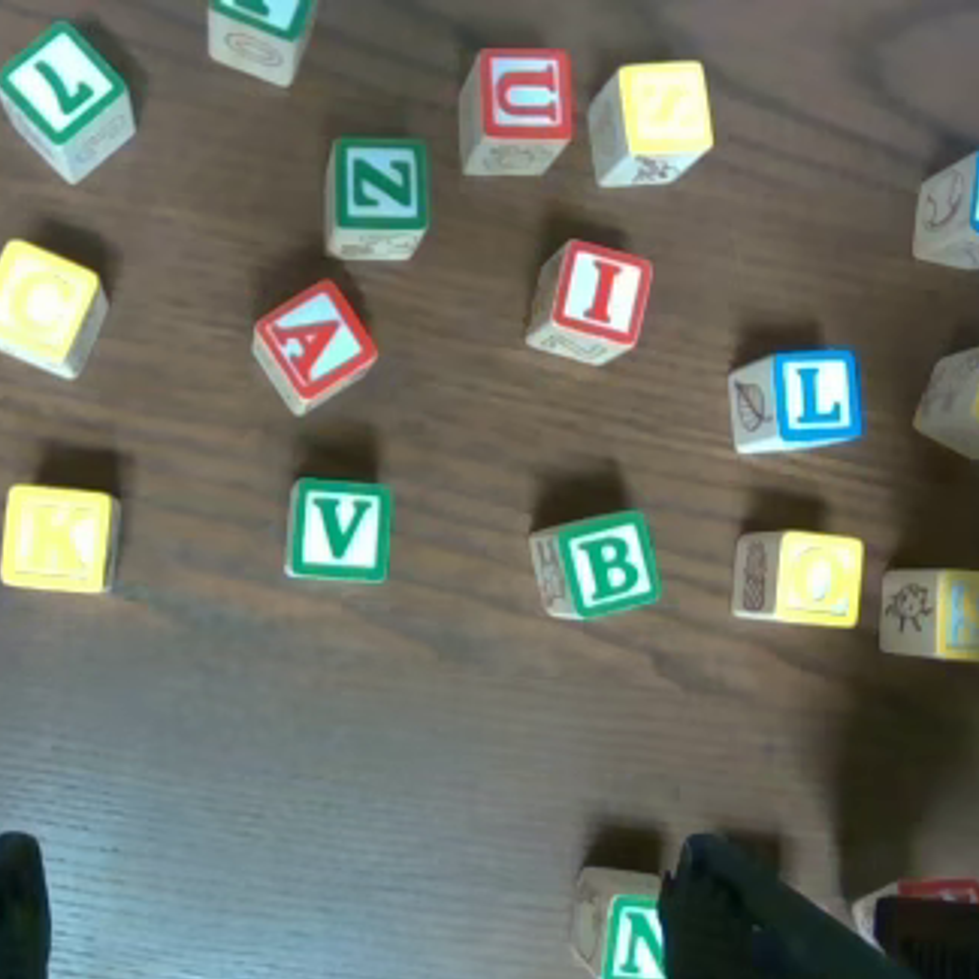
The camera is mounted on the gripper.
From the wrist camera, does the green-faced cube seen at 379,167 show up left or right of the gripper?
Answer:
right
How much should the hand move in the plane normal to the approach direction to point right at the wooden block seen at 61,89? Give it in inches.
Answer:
3.4 inches left, 2.6 inches up
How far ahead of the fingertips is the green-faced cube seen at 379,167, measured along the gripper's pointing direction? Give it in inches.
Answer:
10.3 inches
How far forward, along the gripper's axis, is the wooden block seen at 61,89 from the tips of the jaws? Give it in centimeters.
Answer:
25.9 centimeters
